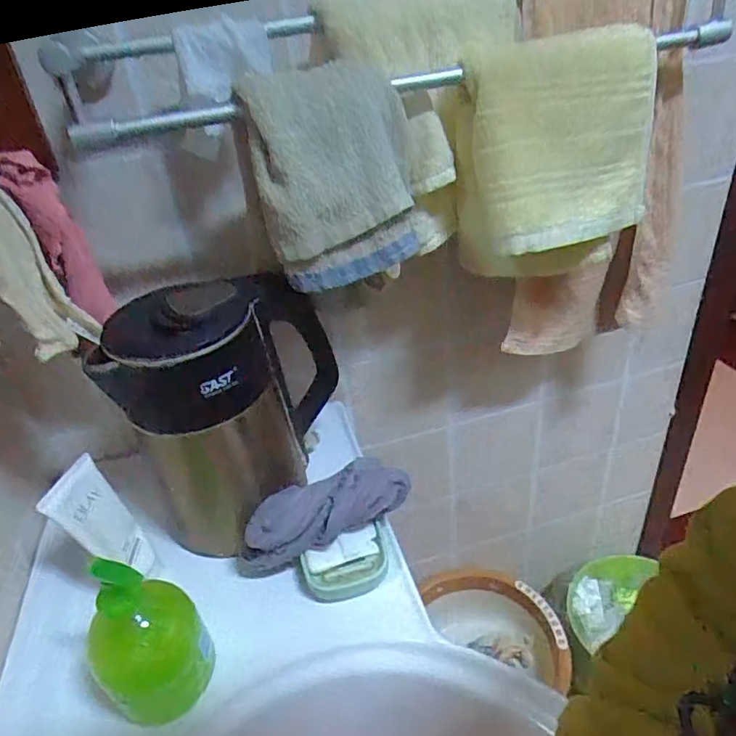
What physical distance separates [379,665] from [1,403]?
1.578 feet

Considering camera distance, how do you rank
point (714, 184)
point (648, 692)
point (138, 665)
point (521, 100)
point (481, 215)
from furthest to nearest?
point (714, 184) → point (481, 215) → point (521, 100) → point (138, 665) → point (648, 692)

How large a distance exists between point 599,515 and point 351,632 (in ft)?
2.151

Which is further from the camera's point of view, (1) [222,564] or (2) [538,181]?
(1) [222,564]

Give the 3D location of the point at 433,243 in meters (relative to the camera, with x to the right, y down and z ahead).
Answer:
(0.066, -0.124, 0.546)

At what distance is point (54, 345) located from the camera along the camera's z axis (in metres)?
0.373

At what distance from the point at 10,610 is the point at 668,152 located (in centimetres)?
77.9

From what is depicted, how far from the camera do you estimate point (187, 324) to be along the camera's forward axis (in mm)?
465

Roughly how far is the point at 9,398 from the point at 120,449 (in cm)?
13.6

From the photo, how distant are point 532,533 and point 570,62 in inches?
29.74

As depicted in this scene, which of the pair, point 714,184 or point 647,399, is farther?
point 647,399

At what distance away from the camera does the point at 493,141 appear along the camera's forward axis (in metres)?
0.477

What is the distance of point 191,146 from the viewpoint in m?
0.504

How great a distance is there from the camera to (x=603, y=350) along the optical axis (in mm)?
816

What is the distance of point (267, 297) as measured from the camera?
526 mm

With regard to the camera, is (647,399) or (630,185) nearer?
(630,185)

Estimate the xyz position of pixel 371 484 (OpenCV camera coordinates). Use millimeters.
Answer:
(3, 111, 522)

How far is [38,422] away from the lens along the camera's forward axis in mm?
624

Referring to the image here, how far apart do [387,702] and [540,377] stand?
1.609 ft

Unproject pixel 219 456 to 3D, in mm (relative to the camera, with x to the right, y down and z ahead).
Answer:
(-141, 84, 520)

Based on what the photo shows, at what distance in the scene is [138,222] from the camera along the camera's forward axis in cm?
57.6

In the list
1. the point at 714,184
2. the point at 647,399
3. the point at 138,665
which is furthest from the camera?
the point at 647,399

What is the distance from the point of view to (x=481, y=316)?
0.691 meters
